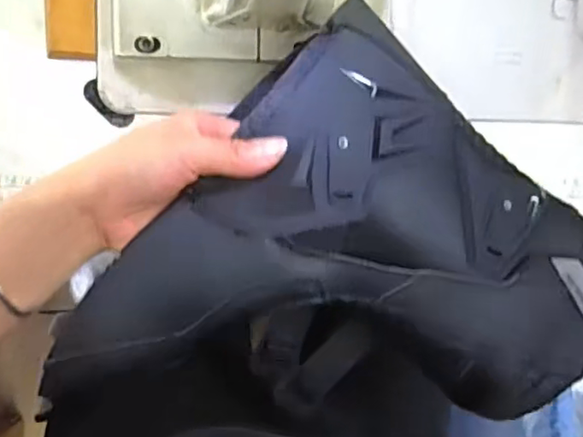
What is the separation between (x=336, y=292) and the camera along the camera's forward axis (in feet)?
1.209

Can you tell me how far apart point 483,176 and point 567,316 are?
0.102 m

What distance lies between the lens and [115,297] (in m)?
0.346

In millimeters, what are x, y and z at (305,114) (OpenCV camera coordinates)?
(8, -60, 348)

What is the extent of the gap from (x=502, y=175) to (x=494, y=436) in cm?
40.1

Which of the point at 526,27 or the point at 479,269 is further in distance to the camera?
the point at 526,27

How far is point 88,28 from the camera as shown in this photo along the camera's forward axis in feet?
1.395

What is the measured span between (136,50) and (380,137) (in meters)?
0.190

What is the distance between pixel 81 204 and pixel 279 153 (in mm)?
111

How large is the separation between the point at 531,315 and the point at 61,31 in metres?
0.370

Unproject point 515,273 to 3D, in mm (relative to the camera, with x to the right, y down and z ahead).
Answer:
(136, 33, 369)

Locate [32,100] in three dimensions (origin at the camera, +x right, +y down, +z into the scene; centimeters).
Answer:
(-18.4, -8.4, 42.0)

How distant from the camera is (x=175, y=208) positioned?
0.344 metres

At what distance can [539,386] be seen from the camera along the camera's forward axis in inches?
15.09

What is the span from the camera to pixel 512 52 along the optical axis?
1.555 ft

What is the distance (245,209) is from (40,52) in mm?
207

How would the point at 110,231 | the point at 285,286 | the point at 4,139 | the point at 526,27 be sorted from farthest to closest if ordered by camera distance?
1. the point at 526,27
2. the point at 4,139
3. the point at 285,286
4. the point at 110,231

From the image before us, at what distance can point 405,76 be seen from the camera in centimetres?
37.3

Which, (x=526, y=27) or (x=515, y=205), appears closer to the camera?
(x=515, y=205)

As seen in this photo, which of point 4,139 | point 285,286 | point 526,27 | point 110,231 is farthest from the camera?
point 526,27

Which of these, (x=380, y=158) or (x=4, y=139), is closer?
(x=380, y=158)

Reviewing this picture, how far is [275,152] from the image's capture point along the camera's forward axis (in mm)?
334

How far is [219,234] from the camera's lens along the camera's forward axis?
350mm
